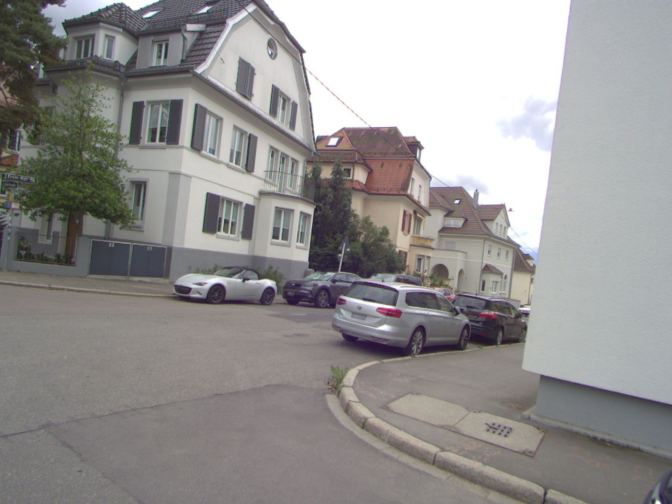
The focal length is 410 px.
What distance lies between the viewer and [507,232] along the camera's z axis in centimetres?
5779

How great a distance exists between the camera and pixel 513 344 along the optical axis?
13010mm

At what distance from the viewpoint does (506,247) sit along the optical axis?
57162 mm

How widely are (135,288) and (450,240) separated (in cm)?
4476

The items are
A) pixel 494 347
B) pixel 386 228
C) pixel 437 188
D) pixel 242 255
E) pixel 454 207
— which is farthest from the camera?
pixel 437 188

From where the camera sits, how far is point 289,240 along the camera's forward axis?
73.4ft

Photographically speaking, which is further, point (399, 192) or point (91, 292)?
point (399, 192)

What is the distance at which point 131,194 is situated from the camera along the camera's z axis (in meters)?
18.2

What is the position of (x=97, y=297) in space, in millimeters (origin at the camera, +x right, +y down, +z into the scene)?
(-6590, 1212, 11538)

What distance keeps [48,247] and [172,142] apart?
24.1ft

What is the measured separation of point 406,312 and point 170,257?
11818mm

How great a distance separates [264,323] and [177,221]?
345 inches

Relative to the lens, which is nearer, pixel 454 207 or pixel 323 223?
pixel 323 223

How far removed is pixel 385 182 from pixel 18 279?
2702 cm

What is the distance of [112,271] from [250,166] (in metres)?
8.35

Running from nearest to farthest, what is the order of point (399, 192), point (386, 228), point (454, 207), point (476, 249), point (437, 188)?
point (386, 228) → point (399, 192) → point (476, 249) → point (454, 207) → point (437, 188)

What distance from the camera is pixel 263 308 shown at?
13.4m

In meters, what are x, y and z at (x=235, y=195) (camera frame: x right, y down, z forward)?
(-4.83, -2.65, 20.22)

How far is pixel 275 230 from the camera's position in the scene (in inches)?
1033

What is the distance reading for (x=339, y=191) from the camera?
3071 centimetres

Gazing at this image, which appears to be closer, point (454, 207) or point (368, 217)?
point (368, 217)

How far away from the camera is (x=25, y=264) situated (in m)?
13.5

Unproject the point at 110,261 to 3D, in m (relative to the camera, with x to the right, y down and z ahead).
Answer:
(-8.13, 0.32, 15.08)
